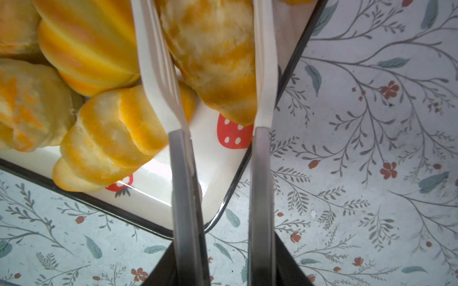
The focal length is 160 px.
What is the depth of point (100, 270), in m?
0.180
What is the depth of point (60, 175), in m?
0.125
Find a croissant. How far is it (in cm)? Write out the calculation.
Location: (40, 103)
Edges: (41, 64), (41, 147)
Apparent size = 147 − 64 = 83 px
Actual size ≈ 5.6 cm
Depth = focal length × actual size ÷ apparent size = 160 × 5.6 ÷ 83 = 10.8 cm
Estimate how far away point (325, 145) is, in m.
0.158
